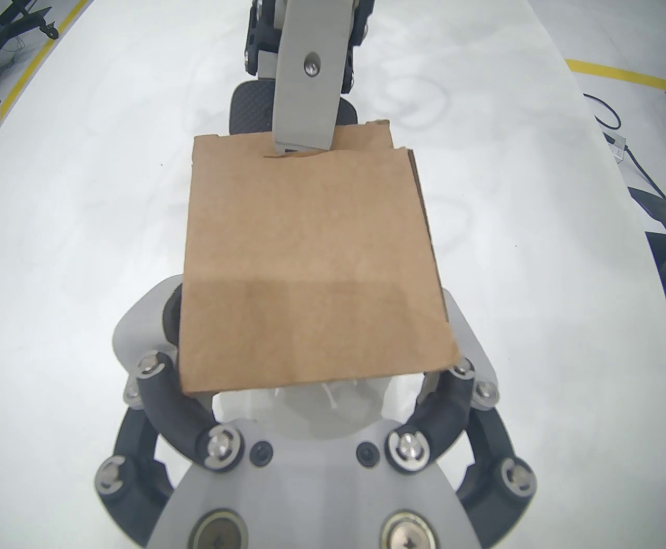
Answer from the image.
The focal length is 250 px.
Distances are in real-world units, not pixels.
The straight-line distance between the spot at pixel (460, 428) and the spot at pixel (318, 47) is 12.0 centimetres.
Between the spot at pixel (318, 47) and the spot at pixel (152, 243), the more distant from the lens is the spot at pixel (152, 243).
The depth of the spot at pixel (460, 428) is 6.7 centimetres.
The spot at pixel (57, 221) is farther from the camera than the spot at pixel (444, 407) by 10.8 centimetres.
